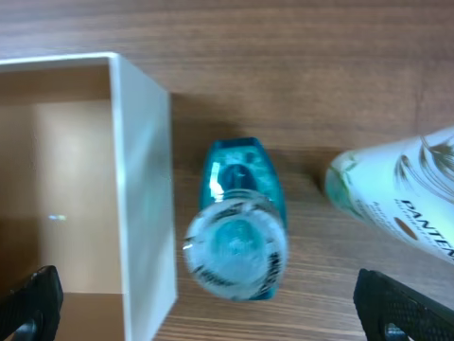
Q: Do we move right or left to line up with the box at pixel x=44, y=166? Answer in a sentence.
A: Relative to my fingers, the box is on my left.
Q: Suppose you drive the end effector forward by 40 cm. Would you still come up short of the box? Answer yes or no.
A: no
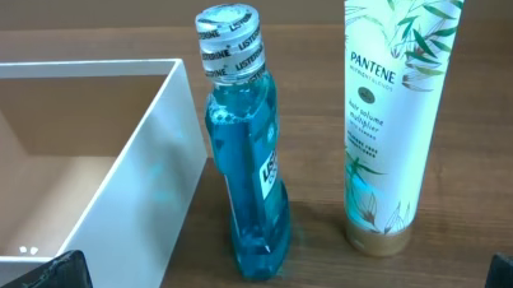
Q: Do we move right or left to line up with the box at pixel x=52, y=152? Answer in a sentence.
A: Relative to my fingers, the box is on my left.
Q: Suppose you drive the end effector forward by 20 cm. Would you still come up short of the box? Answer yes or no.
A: yes
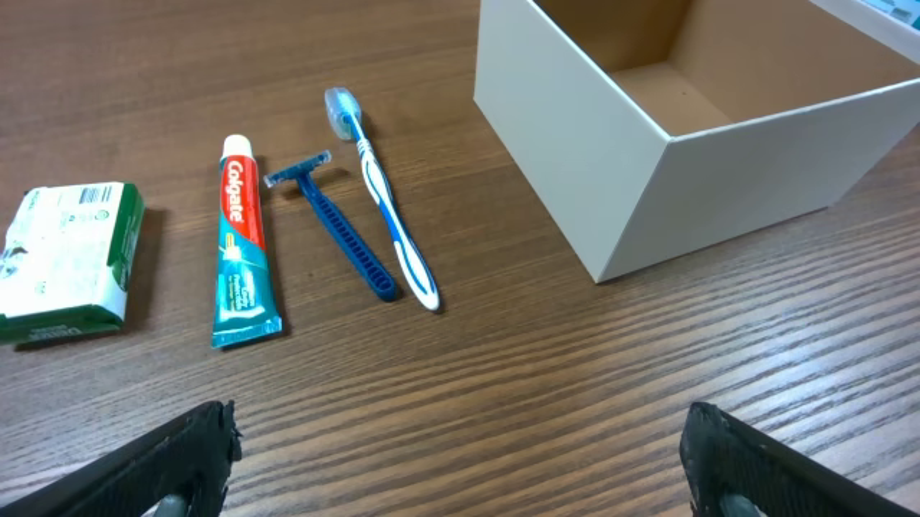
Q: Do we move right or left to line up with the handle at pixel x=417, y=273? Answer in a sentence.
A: Relative to my fingers, the handle at pixel x=417, y=273 is on my left.
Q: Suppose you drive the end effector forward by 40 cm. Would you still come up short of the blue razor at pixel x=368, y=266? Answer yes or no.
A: no
